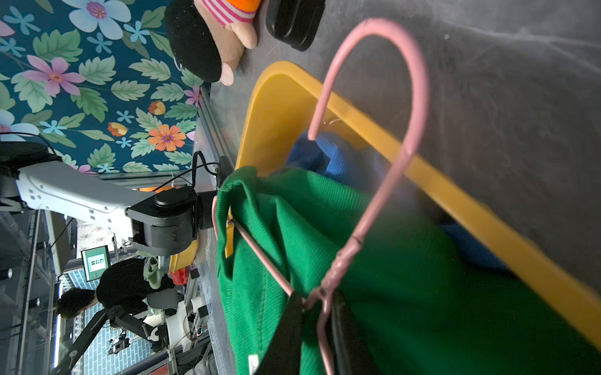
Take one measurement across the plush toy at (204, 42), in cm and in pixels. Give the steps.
Physical size ≈ 12.7 cm
Opposite edges: (170, 42), (256, 42)
Apparent size = 256 − 170 = 86 px
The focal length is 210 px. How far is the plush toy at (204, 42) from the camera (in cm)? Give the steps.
Depth = focal length × physical size ÷ apparent size = 210 × 12.7 ÷ 86 = 31.0 cm
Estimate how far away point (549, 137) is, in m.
0.102
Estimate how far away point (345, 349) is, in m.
0.064
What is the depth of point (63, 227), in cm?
35.2
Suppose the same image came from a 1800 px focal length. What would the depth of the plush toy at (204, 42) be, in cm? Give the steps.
Depth = focal length × physical size ÷ apparent size = 1800 × 12.7 ÷ 86 = 265.8 cm
